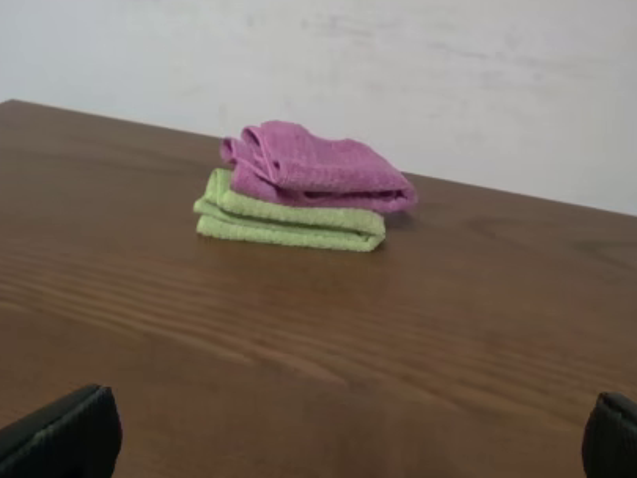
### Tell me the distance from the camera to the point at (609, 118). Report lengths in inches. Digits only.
22.2

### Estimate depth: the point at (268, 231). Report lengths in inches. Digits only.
17.5

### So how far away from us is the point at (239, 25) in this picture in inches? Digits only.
24.3

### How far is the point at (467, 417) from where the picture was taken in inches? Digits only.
12.1

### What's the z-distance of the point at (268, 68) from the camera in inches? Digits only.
24.9

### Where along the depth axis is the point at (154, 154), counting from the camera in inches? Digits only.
23.2

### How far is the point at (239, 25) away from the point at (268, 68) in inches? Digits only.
2.3

